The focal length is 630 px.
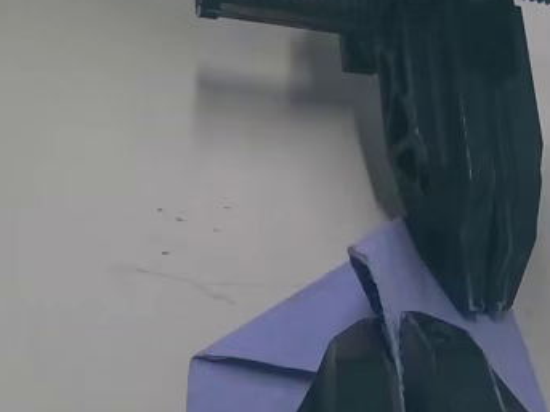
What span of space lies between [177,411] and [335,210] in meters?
0.06

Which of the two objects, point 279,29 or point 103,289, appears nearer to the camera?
point 103,289

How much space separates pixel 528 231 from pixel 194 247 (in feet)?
0.23

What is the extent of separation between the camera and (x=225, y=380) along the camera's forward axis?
0.11 m

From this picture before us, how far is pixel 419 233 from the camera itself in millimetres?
137

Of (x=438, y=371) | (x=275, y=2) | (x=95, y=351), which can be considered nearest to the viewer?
(x=438, y=371)

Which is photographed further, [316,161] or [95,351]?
[316,161]

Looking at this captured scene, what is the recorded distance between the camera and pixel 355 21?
6.11 inches

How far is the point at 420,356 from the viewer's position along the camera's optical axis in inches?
3.11

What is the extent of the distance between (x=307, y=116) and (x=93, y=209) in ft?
0.21

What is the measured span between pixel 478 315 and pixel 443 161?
0.03 metres

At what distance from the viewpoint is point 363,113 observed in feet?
0.57

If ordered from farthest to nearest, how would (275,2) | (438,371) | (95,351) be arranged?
(275,2) > (95,351) > (438,371)

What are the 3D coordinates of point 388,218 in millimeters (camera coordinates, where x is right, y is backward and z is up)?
(27, -148, -3)

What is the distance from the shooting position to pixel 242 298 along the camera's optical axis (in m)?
0.12

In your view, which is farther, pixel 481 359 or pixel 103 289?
pixel 103 289

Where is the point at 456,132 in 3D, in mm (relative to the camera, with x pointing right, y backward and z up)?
(37, -128, 15)

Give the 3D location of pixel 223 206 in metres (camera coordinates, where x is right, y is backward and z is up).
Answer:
(-0.011, -0.141, 0.000)

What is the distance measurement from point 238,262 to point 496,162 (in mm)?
57

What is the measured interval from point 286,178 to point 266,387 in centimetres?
5.6

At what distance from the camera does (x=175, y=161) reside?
14.7 centimetres

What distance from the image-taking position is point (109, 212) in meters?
0.13

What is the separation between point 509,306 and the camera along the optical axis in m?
0.13
